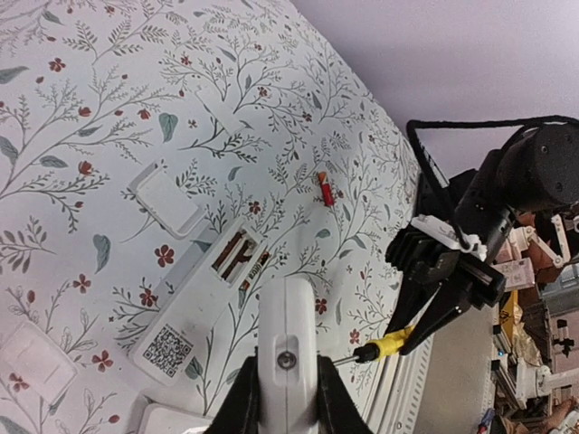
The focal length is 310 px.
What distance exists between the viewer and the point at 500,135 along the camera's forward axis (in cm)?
61.4

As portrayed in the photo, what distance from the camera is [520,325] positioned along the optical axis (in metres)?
1.04

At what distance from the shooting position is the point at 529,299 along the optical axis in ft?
9.20

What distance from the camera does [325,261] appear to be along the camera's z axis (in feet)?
1.10

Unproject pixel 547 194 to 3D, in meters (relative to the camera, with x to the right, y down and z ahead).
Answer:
(0.171, -0.012, 0.152)

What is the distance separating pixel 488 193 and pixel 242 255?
0.22 meters

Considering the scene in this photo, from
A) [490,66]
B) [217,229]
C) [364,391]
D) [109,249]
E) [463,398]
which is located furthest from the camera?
[490,66]

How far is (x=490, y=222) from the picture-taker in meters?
0.22

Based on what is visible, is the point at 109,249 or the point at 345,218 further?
the point at 345,218

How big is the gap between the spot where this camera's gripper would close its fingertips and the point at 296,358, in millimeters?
22

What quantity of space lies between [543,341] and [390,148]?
3085mm

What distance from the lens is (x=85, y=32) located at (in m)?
0.23

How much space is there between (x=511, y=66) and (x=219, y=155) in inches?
24.95

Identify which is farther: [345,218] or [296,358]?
[345,218]

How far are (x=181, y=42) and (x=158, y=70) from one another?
6.1cm

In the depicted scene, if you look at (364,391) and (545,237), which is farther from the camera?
(545,237)

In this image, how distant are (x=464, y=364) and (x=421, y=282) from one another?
20.13 inches

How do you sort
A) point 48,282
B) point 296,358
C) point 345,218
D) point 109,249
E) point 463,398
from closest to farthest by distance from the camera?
1. point 296,358
2. point 48,282
3. point 109,249
4. point 345,218
5. point 463,398

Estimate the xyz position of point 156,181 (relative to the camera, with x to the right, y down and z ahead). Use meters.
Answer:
(-0.106, -0.026, 0.235)

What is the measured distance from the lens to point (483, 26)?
0.45m

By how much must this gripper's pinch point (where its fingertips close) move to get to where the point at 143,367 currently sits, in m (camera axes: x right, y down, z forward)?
(-0.092, 0.047, 0.072)

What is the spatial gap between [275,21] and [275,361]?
533 millimetres

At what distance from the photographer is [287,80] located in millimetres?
413

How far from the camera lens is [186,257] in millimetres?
235

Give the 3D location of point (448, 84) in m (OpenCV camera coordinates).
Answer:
(0.356, -0.282, 0.577)

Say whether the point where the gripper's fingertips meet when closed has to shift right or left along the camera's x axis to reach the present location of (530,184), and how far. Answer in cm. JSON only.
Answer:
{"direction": "right", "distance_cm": 16.5}

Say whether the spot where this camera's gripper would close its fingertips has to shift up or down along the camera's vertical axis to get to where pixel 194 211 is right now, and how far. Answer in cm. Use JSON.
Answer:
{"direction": "up", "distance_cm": 5.3}
